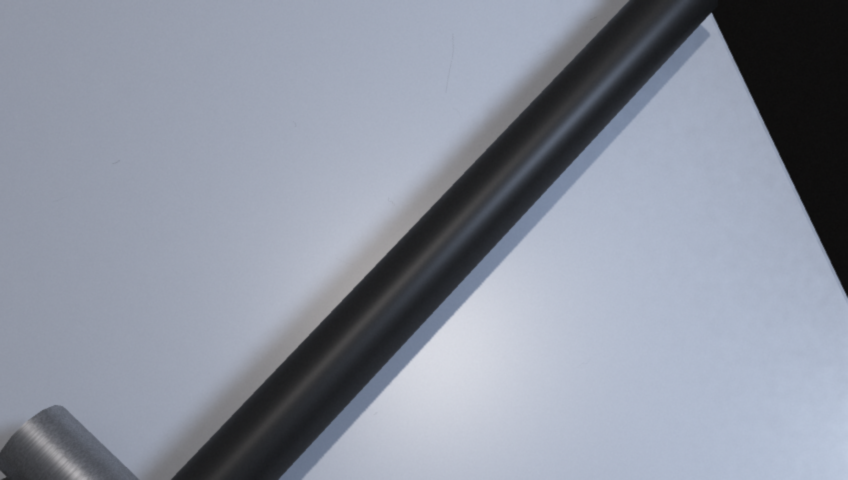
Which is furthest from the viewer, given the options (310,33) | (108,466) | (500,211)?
(310,33)

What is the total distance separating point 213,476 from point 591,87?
0.586ft

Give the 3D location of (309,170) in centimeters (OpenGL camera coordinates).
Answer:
(-4.1, 2.5, -44.8)

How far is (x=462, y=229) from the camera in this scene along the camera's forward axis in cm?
41.1

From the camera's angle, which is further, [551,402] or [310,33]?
[310,33]

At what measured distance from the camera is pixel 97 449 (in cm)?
39.1

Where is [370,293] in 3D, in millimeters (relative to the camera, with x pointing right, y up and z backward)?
(-17, -17, -404)

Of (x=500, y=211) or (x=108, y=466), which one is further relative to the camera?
(x=500, y=211)

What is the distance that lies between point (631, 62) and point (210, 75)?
15.1 centimetres

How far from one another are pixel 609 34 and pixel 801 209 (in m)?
0.091

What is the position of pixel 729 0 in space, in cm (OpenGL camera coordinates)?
(18.1, 14.2, -75.0)

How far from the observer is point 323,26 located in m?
0.467

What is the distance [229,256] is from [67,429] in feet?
0.269

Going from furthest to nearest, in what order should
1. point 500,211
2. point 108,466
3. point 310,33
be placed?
point 310,33, point 500,211, point 108,466

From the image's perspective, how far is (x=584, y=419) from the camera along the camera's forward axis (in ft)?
1.370

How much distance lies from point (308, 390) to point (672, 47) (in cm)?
17.6

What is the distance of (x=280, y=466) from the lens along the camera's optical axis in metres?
0.391

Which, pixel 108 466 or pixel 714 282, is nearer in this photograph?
pixel 108 466

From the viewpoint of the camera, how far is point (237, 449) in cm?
38.6

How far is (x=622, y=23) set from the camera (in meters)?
0.439

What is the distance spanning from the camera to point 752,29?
2.399ft

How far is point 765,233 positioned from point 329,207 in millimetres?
153

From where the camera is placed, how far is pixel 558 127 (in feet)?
1.391
